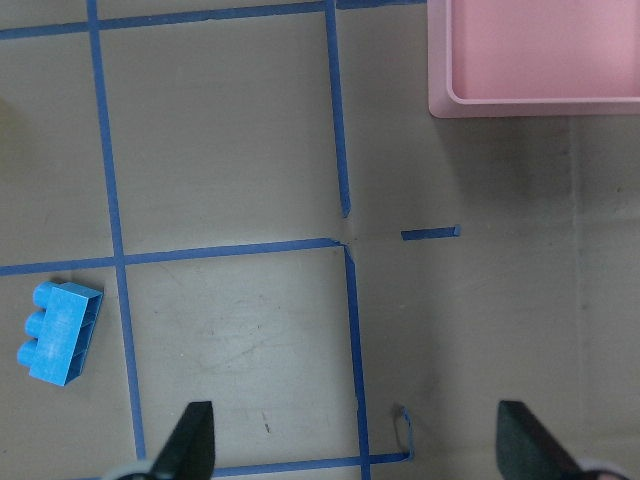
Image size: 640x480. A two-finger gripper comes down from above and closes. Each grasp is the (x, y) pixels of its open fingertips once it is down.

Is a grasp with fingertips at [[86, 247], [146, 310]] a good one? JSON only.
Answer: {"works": false, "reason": "misses"}

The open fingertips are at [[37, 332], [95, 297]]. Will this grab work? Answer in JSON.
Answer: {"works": false, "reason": "too_narrow"}

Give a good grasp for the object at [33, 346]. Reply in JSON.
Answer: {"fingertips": [[25, 315], [99, 338]]}

